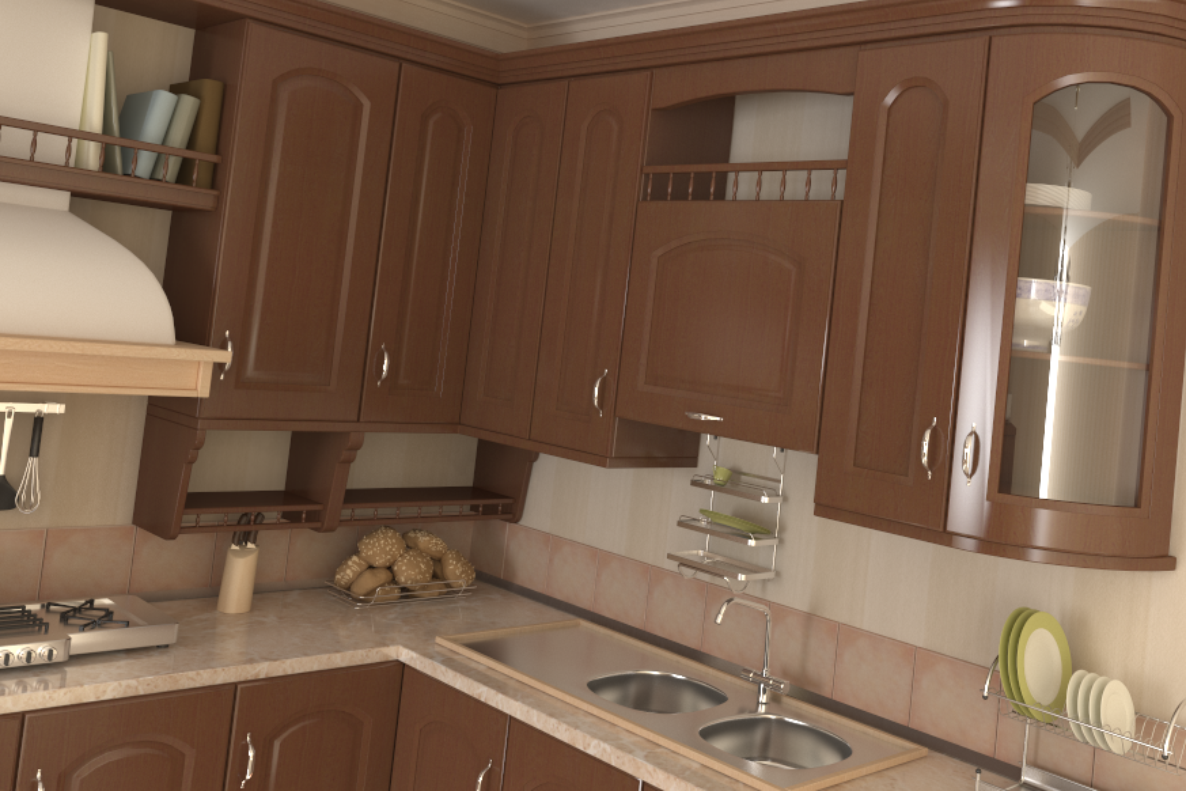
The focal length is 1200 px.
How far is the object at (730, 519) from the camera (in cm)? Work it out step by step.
Endpoints: (699, 512), (770, 532)
Actual span ≈ 17.1 cm
Span in the image = √((770 − 699)² + (532 − 512)²) = 74 px
Depth = focal length × actual span ÷ span in the image = 1200 × 17.1 ÷ 74 = 277.3 cm
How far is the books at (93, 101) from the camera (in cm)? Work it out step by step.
Endpoints: (102, 31), (86, 169)
Actual span ≈ 30.9 cm
Span in the image = √((102 − 86)² + (169 − 31)²) = 139 px
Depth = focal length × actual span ÷ span in the image = 1200 × 30.9 ÷ 139 = 266.8 cm
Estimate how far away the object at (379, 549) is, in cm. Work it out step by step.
Endpoints: (365, 562), (397, 531)
Actual span ≈ 11.7 cm
Span in the image = √((397 − 365)² + (562 − 531)²) = 45 px
Depth = focal length × actual span ÷ span in the image = 1200 × 11.7 ÷ 45 = 312.0 cm
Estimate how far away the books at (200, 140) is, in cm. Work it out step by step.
Endpoints: (199, 79), (185, 184)
Actual span ≈ 25.0 cm
Span in the image = √((199 − 185)² + (184 − 79)²) = 106 px
Depth = focal length × actual span ÷ span in the image = 1200 × 25.0 ÷ 106 = 283.0 cm
